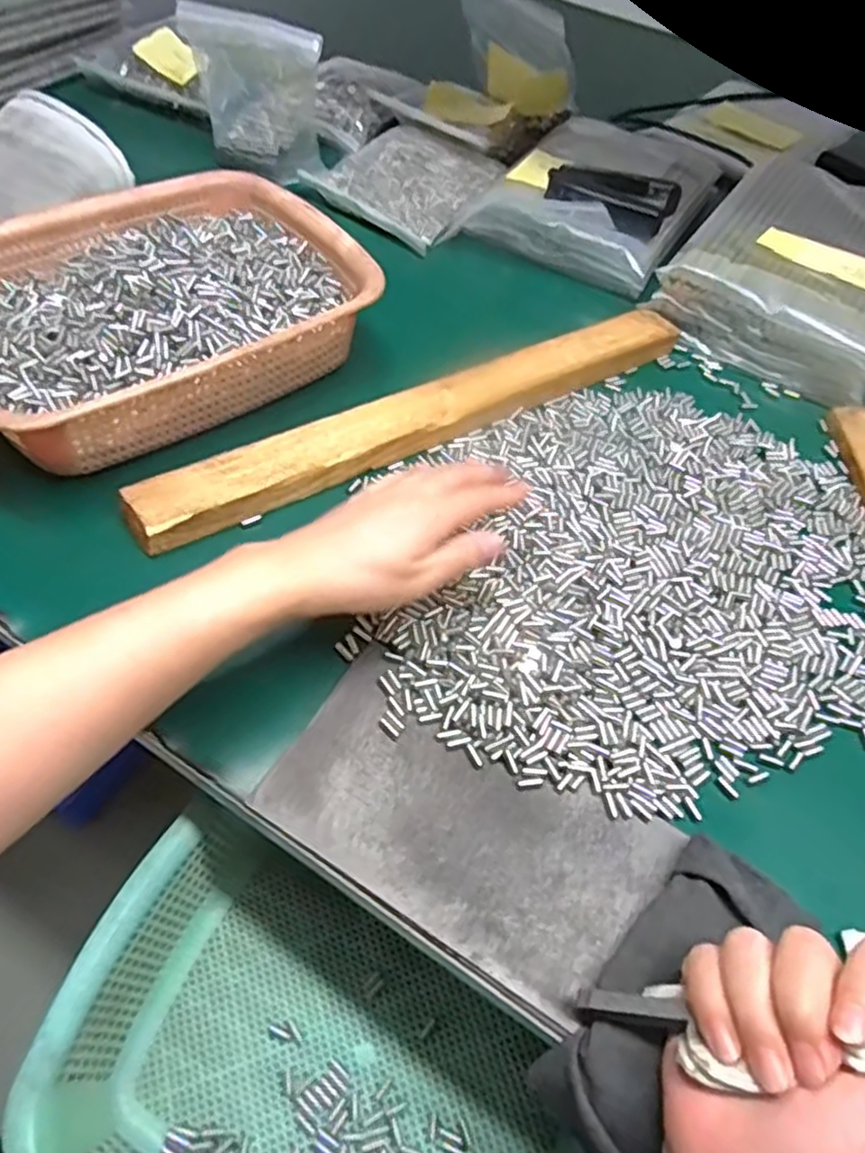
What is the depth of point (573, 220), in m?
0.64
